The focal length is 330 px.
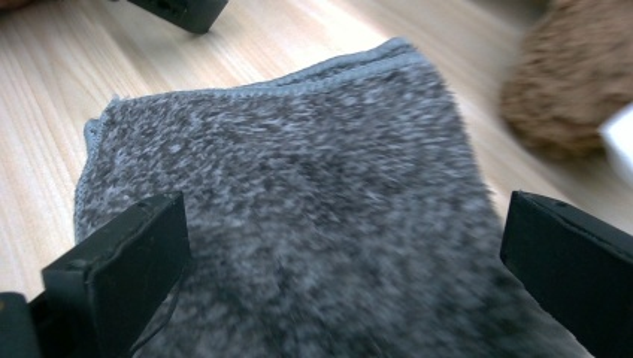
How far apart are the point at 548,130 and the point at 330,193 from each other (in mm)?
84

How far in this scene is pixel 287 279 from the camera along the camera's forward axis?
9.9 centimetres

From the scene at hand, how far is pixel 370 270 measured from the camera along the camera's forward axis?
100mm

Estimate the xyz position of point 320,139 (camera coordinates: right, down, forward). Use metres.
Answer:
(0.002, -0.015, 0.128)

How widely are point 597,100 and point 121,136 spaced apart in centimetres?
17.4

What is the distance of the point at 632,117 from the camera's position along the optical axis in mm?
95

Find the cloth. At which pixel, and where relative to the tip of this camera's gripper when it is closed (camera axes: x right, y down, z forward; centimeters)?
(299,194), offset (-1.5, -0.1, 0.1)

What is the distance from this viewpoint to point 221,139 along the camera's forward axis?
12.8 cm

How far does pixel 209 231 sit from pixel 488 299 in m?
0.09

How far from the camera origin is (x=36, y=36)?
17.5 centimetres

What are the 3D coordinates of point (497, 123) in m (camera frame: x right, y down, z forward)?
(0.081, -0.025, 0.144)

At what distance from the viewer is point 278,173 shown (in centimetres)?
11.9

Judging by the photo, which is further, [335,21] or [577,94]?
[335,21]

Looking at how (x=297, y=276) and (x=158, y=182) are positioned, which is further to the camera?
(x=158, y=182)

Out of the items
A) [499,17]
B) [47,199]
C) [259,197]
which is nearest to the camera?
[259,197]

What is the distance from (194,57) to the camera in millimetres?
166

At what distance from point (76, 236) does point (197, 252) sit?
4.7cm

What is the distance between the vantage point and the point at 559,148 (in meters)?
0.12

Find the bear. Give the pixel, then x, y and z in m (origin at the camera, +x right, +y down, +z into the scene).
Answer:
[574,90], at (0.086, -0.030, 0.108)
